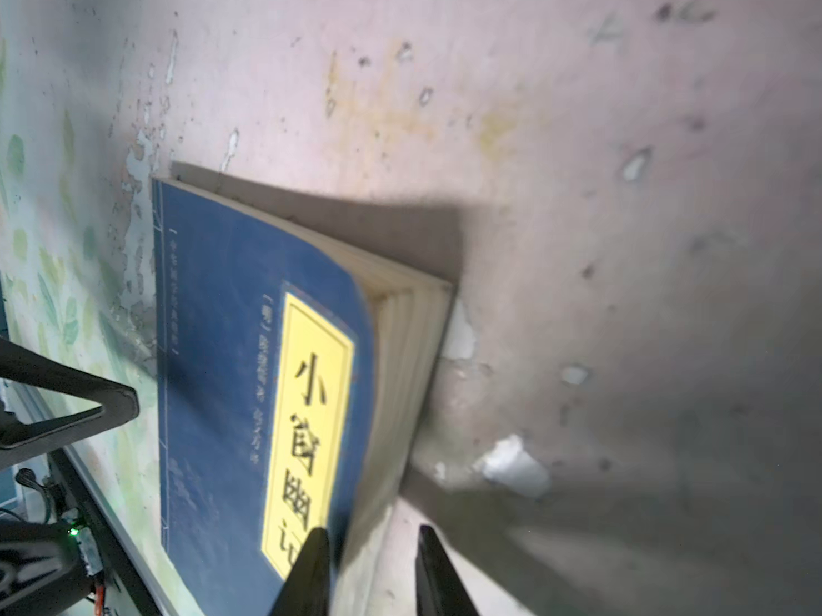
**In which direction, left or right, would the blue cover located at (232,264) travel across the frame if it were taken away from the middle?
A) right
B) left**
B) left

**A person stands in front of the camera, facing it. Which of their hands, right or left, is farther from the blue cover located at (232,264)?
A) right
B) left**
B) left

